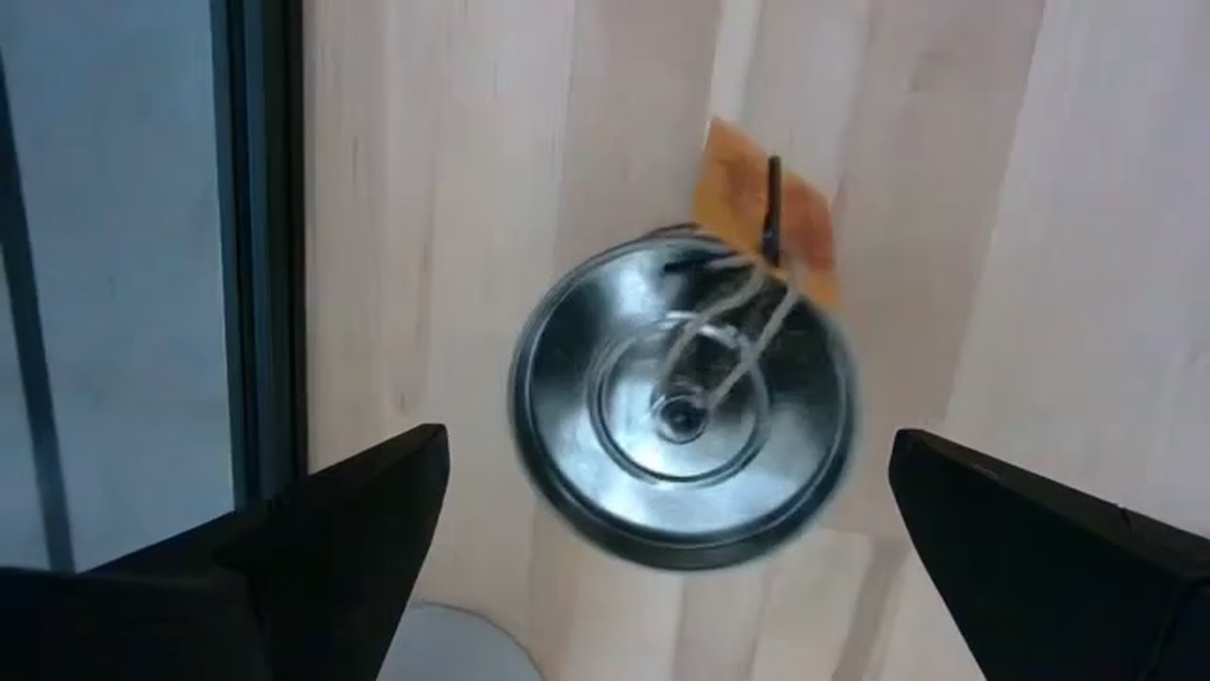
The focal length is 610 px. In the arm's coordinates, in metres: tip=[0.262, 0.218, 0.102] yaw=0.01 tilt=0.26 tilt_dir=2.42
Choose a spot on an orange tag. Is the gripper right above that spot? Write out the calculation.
Orange tag: at (732, 180)
Spot straight below the gripper: (678, 417)
Gap right in the picture ≈ 0.010 m
Gap up in the picture ≈ 0.048 m
Picture right, in the arm's axes = (cos(yaw), sin(yaw)) = (cos(0.01), sin(0.01)) = (1.000, 0.010)
Picture up, in the arm's axes = (-sin(yaw), cos(yaw)) = (-0.010, 1.000)
Move = gap right * picture right + gap up * picture up = 0.010 * (1.000, 0.010) + 0.048 * (-0.010, 1.000) = (0.010, 0.048) m
Goal = tip + move = (0.262, 0.218) + (0.010, 0.048) = (0.272, 0.266) m
Distance to move = sqrt(0.010^2 + 0.048^2) = 0.049 m
Lined up (within 0.02 m)? 0.049 >= 0.02, so no
